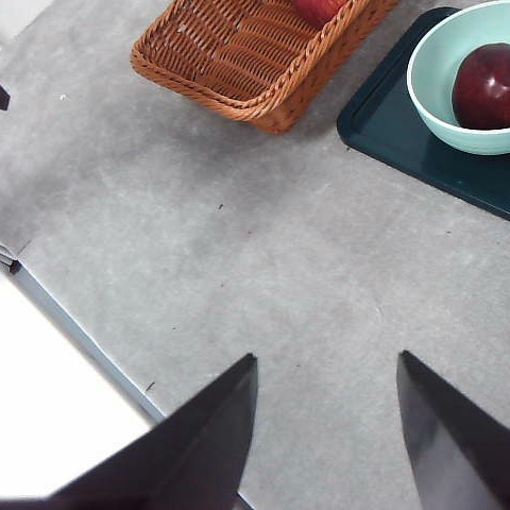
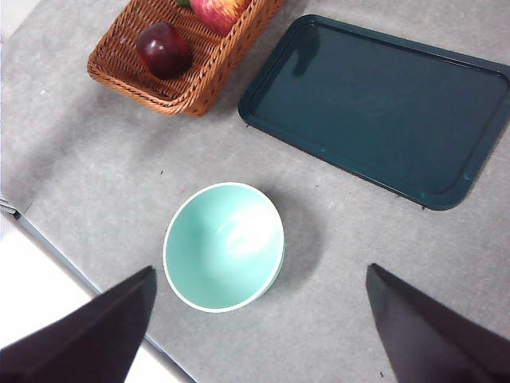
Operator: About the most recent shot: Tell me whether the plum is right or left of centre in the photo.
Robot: left
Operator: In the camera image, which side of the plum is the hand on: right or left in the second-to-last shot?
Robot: left
